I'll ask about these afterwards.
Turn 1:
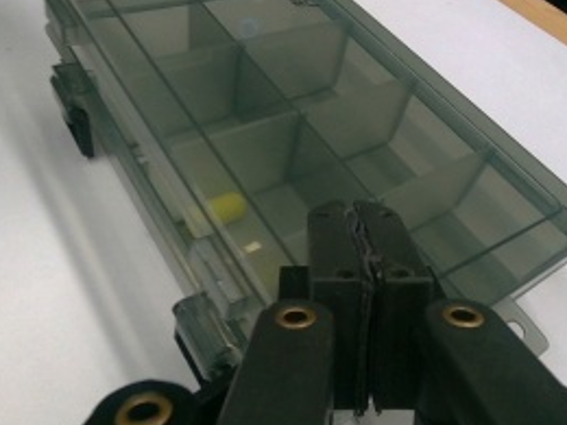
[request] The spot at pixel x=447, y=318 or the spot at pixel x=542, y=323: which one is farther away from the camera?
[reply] the spot at pixel x=542, y=323
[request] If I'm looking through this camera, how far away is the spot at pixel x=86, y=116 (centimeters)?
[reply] roughly 18.8 centimeters
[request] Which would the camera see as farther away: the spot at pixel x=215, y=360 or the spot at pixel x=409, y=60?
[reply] the spot at pixel x=409, y=60
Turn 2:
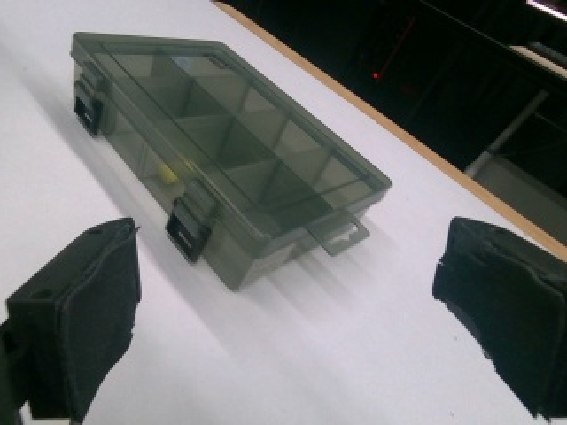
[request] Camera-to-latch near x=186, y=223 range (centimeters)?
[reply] roughly 19.3 centimeters
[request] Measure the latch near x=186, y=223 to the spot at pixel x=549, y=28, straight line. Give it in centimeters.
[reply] roughly 196.6 centimeters
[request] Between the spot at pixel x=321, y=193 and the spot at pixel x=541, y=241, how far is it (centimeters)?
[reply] roughly 36.6 centimeters
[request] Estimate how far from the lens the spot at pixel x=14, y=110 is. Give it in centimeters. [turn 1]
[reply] roughly 22.2 centimeters
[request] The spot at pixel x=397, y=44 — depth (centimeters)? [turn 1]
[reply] roughly 22.0 centimeters
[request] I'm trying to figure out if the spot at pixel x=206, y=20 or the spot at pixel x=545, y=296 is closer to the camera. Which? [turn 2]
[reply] the spot at pixel x=545, y=296
